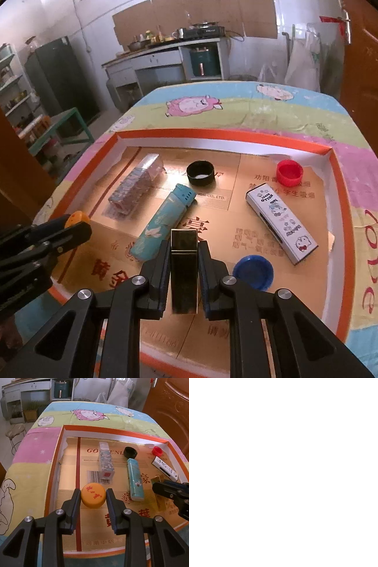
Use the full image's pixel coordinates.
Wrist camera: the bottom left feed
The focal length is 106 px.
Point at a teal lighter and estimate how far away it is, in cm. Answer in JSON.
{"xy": [134, 479], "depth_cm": 16.3}
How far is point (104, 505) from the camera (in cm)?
14.3
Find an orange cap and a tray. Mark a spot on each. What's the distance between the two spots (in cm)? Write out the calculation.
Orange cap: pixel (92, 495), depth ~ 11.6 cm
Tray: pixel (112, 431), depth ~ 23.2 cm
Offset in the image plane ~ 11.9 cm
Depth offset = 23.2 - 11.6 = 11.6 cm
Straight-line distance = sqrt(offset in the image plane**2 + depth offset**2) = sqrt(11.9**2 + 11.6**2) = 16.6 cm
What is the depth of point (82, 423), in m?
0.292
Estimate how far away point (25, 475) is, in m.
0.150
